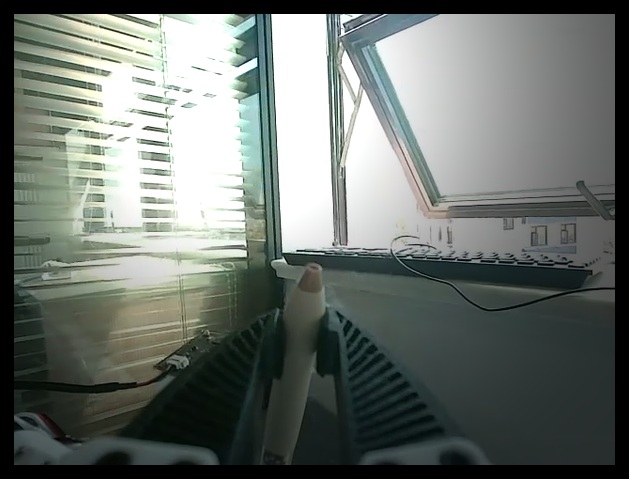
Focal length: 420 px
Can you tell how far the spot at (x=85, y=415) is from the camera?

around 65.0 cm

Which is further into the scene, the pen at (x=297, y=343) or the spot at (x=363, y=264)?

the spot at (x=363, y=264)

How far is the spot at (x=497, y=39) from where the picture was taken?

around 78.6 cm

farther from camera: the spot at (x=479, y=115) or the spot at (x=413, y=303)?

the spot at (x=479, y=115)

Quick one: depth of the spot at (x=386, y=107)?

around 97.2 cm

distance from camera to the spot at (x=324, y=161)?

around 90.6 cm

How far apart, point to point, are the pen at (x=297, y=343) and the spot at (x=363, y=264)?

around 47.9 cm

